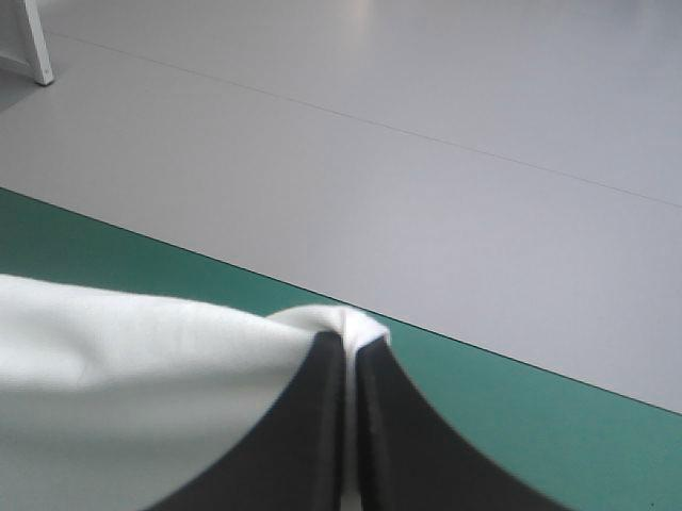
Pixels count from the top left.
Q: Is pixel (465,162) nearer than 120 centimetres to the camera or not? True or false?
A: True
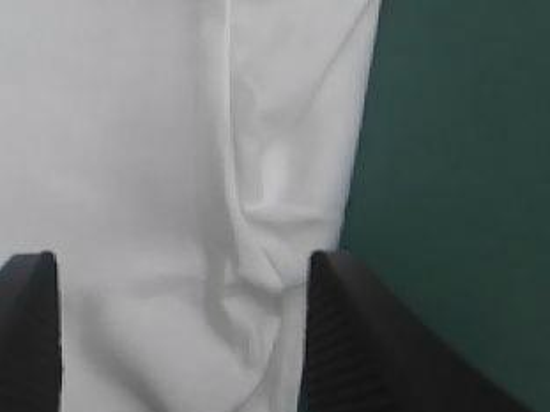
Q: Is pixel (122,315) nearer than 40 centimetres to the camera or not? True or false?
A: True
